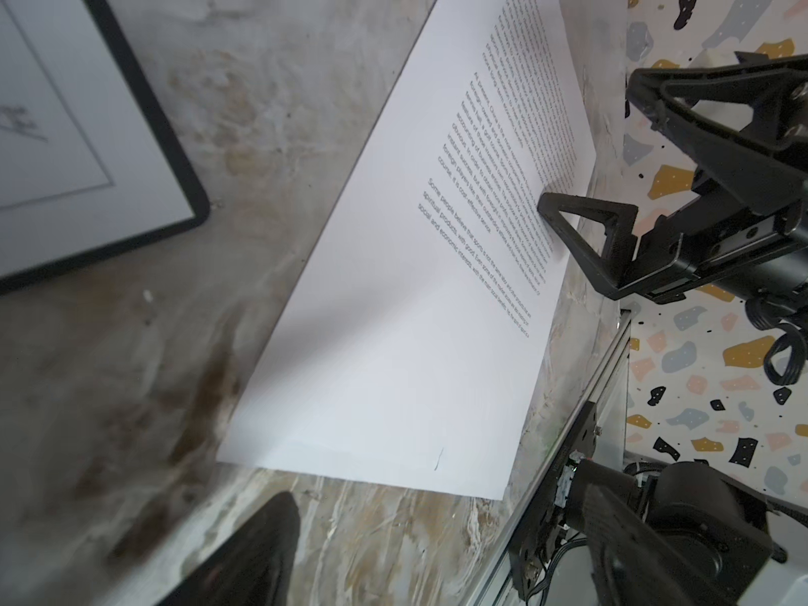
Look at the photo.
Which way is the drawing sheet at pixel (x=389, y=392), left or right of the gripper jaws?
Left!

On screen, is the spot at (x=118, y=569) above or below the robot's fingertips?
Below.

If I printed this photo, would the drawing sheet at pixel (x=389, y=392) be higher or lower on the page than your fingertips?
Higher.

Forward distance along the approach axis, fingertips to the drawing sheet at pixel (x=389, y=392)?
Approx. 2.4 in.

